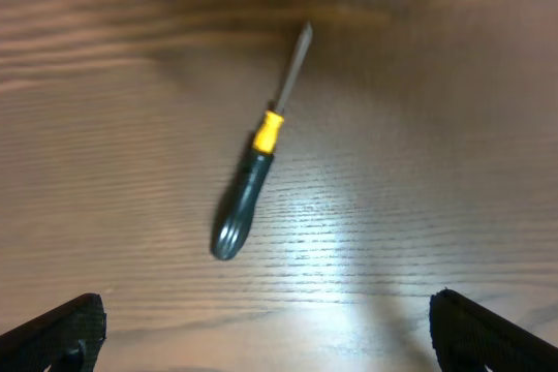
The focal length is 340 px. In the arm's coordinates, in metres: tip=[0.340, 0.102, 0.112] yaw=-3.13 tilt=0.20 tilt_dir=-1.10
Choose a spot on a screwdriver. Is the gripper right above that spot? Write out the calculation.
Screwdriver: pixel (231, 231)
Spot straight below the gripper: (286, 184)
Gap right in the image ≈ -0.033 m
Gap up in the image ≈ -0.030 m
Image right, in the arm's axes = (cos(yaw), sin(yaw)) = (cos(-3.13), sin(-3.13)) = (-1.000, -0.012)
Image up, in the arm's axes = (-sin(yaw), cos(yaw)) = (0.012, -1.000)
Move = gap right · image right + gap up · image up = -0.033 · (-1.000, -0.012) + (-0.030) · (0.012, -1.000) = (0.033, 0.030) m
Goal = tip + move = (0.340, 0.102) + (0.033, 0.030) = (0.373, 0.132) m
Distance to move = √(0.033² + 0.030²) = 0.045 m
Lined up (within 0.02 m)? 0.045 ≥ 0.02, so no
